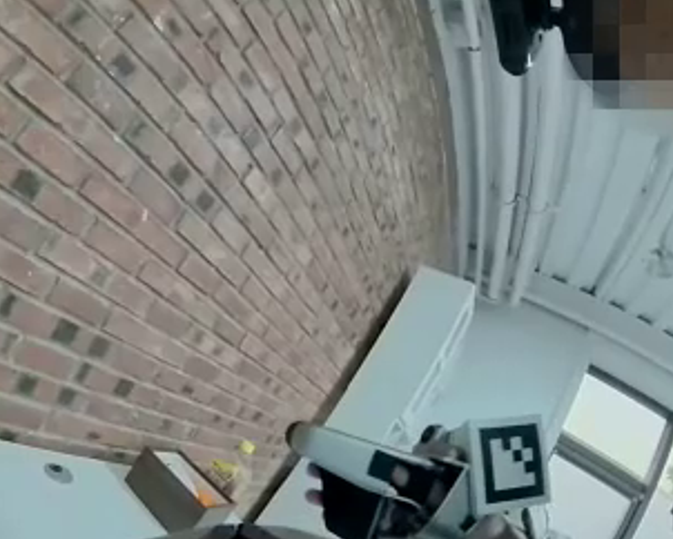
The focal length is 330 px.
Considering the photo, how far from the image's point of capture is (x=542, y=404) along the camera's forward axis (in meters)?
2.358

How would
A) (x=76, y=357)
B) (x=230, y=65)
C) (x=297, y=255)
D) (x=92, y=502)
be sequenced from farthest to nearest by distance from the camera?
(x=297, y=255) > (x=230, y=65) > (x=76, y=357) > (x=92, y=502)

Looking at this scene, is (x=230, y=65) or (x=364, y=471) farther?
(x=230, y=65)

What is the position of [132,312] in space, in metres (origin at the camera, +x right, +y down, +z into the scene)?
(-0.384, 0.069, 0.557)

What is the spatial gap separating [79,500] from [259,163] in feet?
2.520

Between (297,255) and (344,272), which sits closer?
(297,255)

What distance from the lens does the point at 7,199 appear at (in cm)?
34.0

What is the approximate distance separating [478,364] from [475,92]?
6.225 feet

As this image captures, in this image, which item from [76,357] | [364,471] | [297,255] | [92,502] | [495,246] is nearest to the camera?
[364,471]

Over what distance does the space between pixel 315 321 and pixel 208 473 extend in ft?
2.069

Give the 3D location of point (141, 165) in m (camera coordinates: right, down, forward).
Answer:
(-0.317, -0.194, 0.517)

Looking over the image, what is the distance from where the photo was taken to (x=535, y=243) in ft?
6.706

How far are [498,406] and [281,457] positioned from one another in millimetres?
1834

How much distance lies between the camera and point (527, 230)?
196.9 cm

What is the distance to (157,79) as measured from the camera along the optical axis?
0.503 m

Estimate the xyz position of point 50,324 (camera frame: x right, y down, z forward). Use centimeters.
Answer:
(-46.7, 6.6, 42.0)

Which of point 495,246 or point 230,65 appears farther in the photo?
point 495,246

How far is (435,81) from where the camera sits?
141.4 cm

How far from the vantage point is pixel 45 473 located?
34.8 cm

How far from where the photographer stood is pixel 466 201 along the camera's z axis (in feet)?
6.895

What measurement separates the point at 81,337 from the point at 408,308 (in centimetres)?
133.8

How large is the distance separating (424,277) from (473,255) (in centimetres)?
116.7

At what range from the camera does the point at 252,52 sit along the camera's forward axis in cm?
65.5
